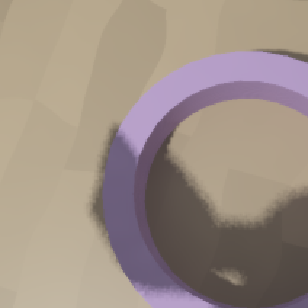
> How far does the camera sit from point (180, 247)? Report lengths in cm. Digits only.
24.4
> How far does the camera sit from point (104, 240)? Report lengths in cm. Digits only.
24.9
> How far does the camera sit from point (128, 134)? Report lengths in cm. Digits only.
23.0
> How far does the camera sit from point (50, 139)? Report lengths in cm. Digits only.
25.9
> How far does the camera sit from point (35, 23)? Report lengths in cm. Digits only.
26.9
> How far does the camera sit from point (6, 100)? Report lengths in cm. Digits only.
26.5
